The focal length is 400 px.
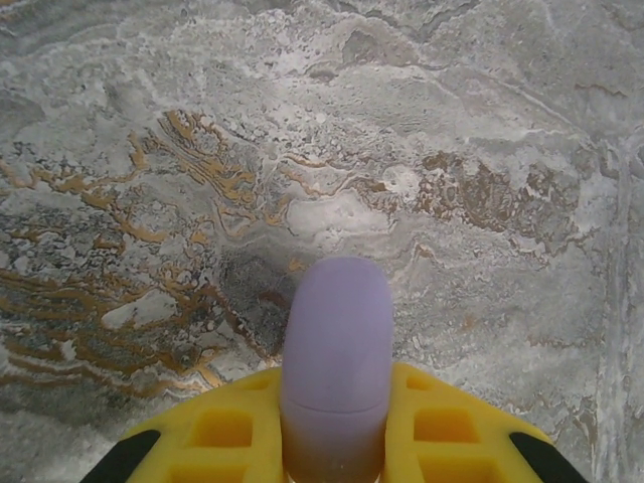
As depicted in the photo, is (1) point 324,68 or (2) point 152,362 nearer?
(2) point 152,362

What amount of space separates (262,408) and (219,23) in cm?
9.8

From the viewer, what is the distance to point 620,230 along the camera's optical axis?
238 millimetres

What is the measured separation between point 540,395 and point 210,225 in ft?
0.586

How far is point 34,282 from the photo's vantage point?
8.5cm

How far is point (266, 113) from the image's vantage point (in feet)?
0.374

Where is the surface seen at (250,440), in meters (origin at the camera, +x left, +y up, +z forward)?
(0.013, -0.034, 0.068)

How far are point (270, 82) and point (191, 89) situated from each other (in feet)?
0.076

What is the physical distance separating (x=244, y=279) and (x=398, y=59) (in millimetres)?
96

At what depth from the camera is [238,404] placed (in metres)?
0.069

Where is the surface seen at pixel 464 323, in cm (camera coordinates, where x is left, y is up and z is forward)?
(-5.6, -3.3, 16.0)

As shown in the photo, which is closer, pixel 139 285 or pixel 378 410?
pixel 378 410

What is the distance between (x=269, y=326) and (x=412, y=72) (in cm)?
10.4

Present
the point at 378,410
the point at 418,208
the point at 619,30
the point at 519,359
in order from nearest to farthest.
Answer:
the point at 378,410 → the point at 418,208 → the point at 519,359 → the point at 619,30

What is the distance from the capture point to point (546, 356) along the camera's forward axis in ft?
0.636

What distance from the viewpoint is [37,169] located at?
85 millimetres

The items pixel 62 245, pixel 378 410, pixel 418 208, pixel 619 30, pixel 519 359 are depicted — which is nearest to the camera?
pixel 378 410

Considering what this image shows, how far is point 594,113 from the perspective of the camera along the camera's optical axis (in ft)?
0.727

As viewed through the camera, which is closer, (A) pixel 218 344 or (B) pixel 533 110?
(A) pixel 218 344

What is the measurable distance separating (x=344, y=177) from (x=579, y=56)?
17.6 cm

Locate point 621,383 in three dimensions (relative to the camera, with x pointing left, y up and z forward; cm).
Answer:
(-18.0, -8.6, 23.8)

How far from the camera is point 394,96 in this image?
14.1 centimetres

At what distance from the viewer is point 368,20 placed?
13.4cm
